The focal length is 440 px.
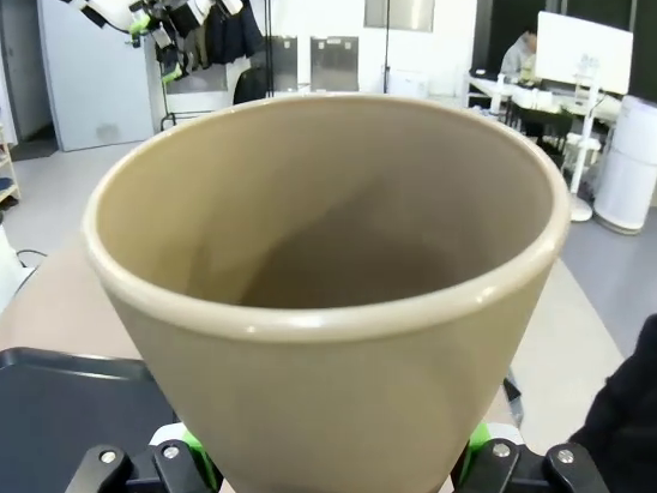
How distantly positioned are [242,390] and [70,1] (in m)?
0.852

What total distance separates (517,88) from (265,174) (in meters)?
2.853

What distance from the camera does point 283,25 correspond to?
3.409 metres

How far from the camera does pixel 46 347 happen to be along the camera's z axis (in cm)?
40.6

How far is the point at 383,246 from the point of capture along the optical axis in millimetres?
128

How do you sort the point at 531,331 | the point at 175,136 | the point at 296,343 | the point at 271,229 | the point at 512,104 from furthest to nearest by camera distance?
the point at 512,104, the point at 531,331, the point at 271,229, the point at 175,136, the point at 296,343

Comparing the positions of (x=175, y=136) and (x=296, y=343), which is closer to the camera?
(x=296, y=343)

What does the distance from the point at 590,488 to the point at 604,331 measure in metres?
1.938

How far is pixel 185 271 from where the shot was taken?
0.349 ft

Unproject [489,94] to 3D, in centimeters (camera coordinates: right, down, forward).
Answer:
(102.8, -98.2, 254.6)

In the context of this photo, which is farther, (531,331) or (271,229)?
(531,331)

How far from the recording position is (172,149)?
0.095 metres

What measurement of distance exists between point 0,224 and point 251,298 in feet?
2.339

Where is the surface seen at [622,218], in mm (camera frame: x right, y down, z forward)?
(1871, -192, 2330)

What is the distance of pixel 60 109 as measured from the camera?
11.231 ft

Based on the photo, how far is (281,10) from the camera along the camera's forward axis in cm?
333.1

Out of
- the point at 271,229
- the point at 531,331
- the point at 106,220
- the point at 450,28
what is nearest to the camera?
the point at 106,220

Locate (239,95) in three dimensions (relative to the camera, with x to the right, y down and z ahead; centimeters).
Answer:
(-75.7, -128.5, 349.8)

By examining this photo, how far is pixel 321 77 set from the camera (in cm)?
368.5

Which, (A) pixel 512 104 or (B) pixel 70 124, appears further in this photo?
(B) pixel 70 124

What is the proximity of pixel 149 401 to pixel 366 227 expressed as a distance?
321mm

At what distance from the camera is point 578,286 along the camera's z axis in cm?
188.5

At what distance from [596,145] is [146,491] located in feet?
9.249
